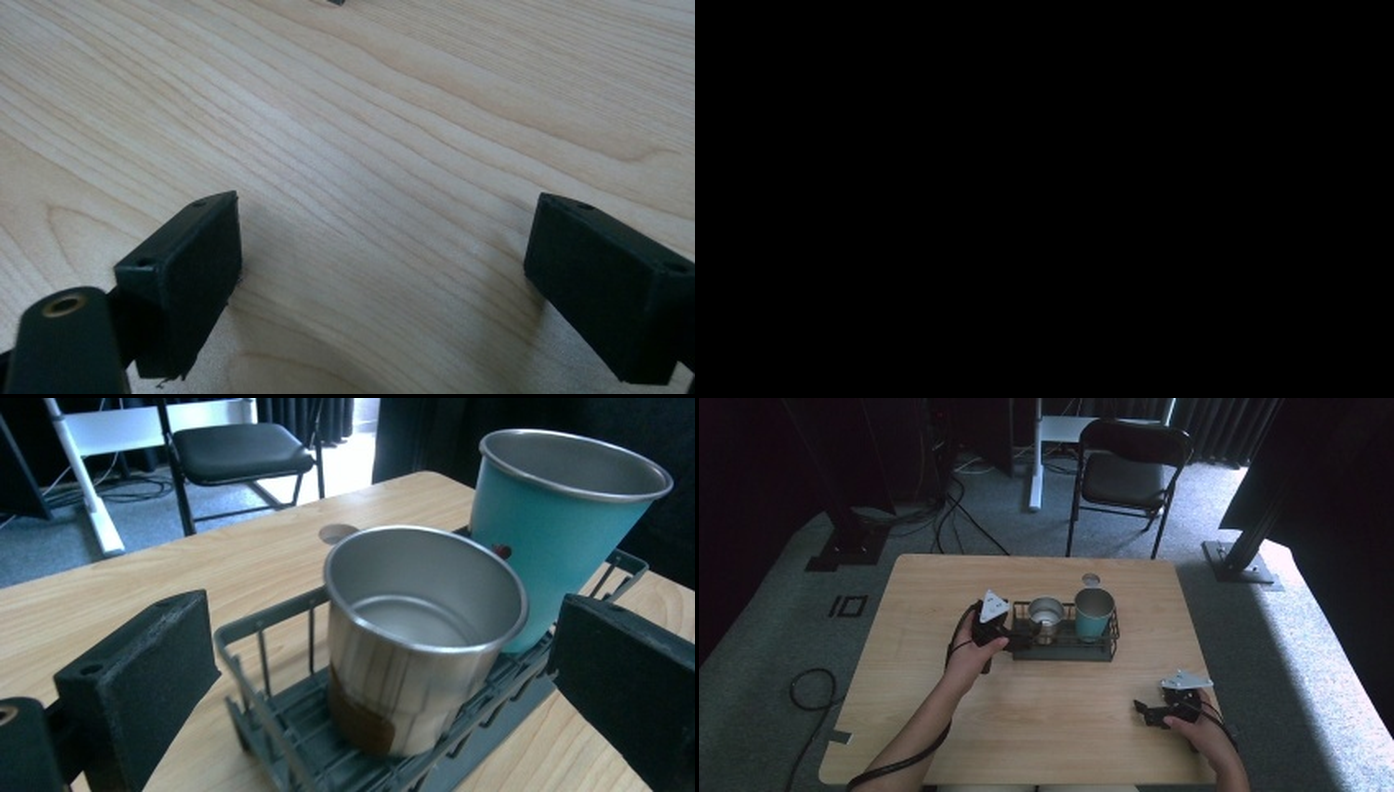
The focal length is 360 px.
Where along the depth axis is the spot at pixel [253, 548], counting from the camera (millimeters)? It's roughly 370 millimetres from the lens.
need distance the rack at [271, 725] to the teal cup at [556, 522]
Report lengths in millimeters. roughly 142 millimetres
Tell me the distance from the viewpoint to the rack at [271, 725]. Report lengths in millimeters. Roughly 120 millimetres from the viewpoint.
Is the teal cup at [556, 522] or the spot at pixel [264, 553] the nearer one? Closer: the teal cup at [556, 522]
For the spot at pixel [678, 629] and the spot at pixel [582, 508], which is farther from the camera? The spot at pixel [678, 629], by depth.
How far back from the lens is the spot at pixel [343, 763] (millimeters)? 171 millimetres or so.
what depth is the spot at pixel [477, 455] at
Report lengths in millimeters. Estimated at 1422 millimetres.
